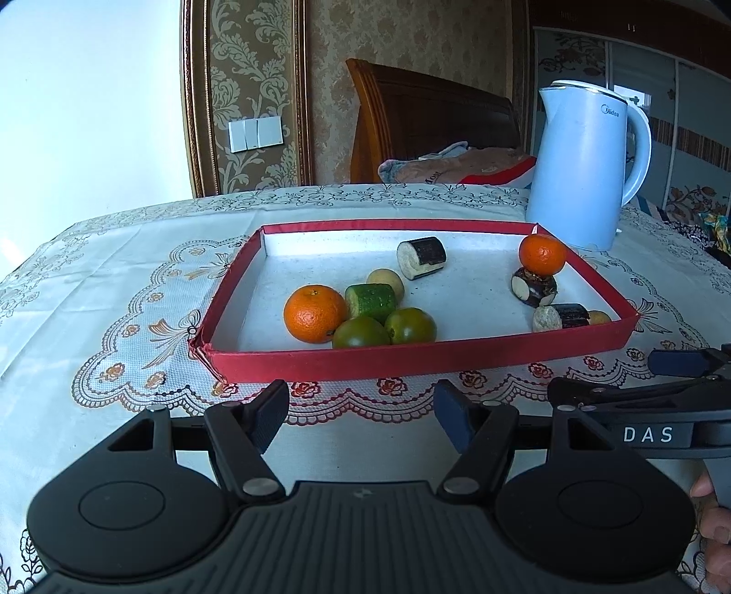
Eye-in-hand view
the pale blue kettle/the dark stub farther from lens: the pale blue kettle
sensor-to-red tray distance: 7.9 in
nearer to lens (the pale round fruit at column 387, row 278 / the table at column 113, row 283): the pale round fruit
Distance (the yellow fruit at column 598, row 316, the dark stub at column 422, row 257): 6.3 in
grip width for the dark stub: 1.7 in
